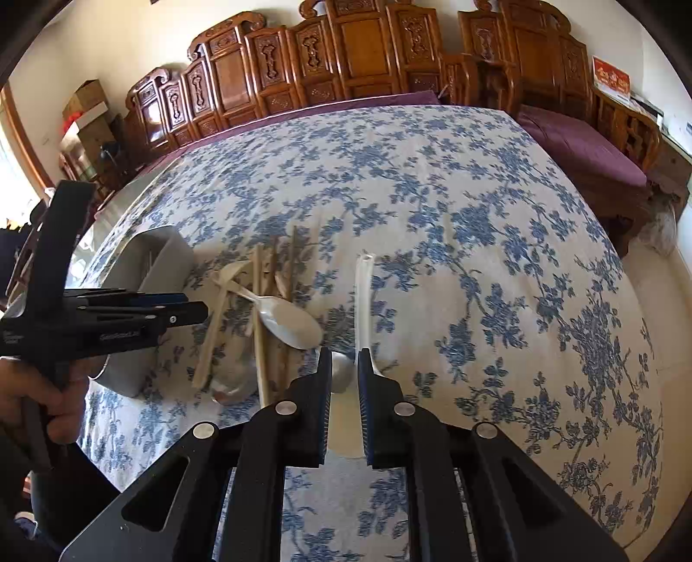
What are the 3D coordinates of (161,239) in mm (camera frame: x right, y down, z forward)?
(-250, -72, 298)

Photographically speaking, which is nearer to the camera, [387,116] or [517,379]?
[517,379]

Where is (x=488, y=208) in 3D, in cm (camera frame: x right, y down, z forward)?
(16.2, -9.4, 25.9)

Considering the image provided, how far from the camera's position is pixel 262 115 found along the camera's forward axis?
1123 millimetres

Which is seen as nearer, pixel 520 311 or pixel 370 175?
pixel 520 311

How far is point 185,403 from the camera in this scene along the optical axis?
7.59 inches

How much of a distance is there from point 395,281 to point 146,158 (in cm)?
209.8

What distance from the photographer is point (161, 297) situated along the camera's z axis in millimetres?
199

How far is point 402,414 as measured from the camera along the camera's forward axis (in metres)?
0.076

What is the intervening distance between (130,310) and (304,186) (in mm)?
283

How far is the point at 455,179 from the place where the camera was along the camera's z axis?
11.76 inches

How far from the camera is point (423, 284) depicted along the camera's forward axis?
0.718ft

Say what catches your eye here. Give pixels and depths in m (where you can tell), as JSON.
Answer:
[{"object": "white spoon", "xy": [362, 285], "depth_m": 0.227}, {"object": "tray", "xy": [169, 255], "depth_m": 0.254}, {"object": "purple cushioned bench", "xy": [580, 147]}]

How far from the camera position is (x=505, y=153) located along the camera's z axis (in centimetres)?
32.7

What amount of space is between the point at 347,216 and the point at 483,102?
63.6cm

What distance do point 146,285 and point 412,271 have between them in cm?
26.8

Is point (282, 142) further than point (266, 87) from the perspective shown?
No

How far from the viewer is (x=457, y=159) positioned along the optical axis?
0.329 m
